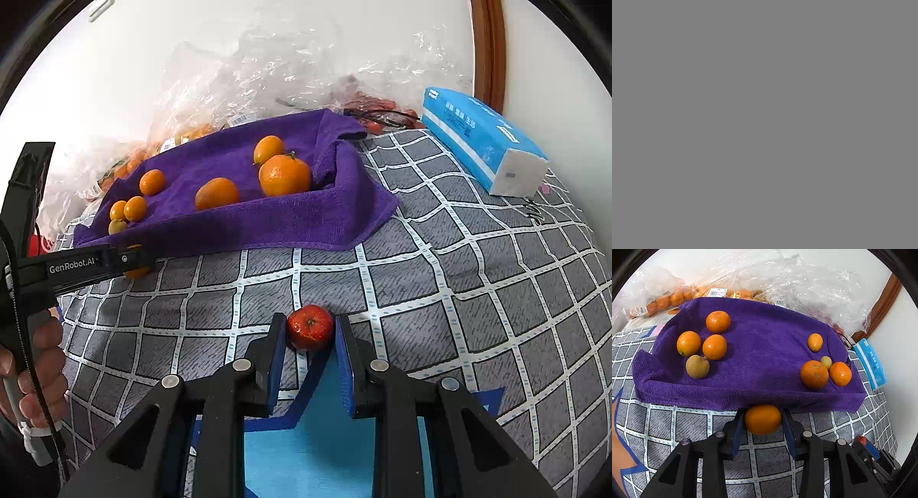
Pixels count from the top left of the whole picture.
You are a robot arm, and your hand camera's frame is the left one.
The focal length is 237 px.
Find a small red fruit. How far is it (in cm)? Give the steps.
Location: (310, 327)
Edge pixels: (310, 304), (310, 352)
Size in pixels = 352 - 304 = 48 px
Physical size ~ 2.4 cm
Depth = focal length * physical size / size in pixels = 237 * 2.4 / 48 = 11.8 cm
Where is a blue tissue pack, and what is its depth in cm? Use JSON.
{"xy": [481, 145], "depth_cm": 15.6}
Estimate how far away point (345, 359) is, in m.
0.08
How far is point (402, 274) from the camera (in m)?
0.13
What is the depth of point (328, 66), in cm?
27.5
